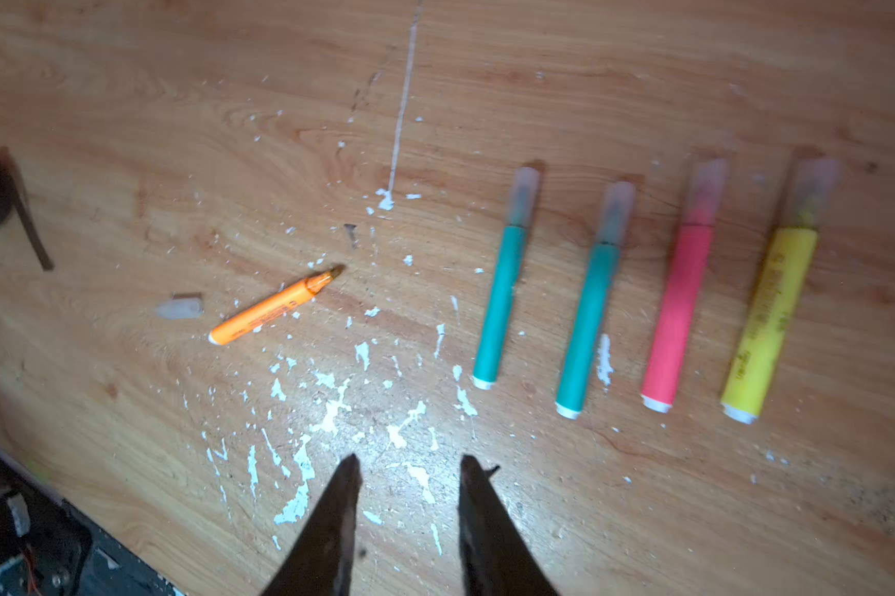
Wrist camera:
A crop window is centered on the yellow pen at <794, 239>. To re-center it on the orange pen at <245, 322>, which way should it slide, right or left? left
If you pan a magnifier upward starting at the photo's bottom edge, which of the orange pen at <245, 322> or the teal pen at <619, 198> does it pass over first? the orange pen
From the camera's perspective, if the gripper moves sideways to knock the yellow pen at <794, 239> aside, is the gripper side farthest from the yellow pen at <794, 239> its right or left? left
Suppose the pink pen at <708, 178> stays put and the gripper edges left from the camera's view. Does the gap between them shrink? no
With the camera turning rightward, would whatever is at the centre of the current view leave the shot later or earlier than the orange pen at <245, 322>? later
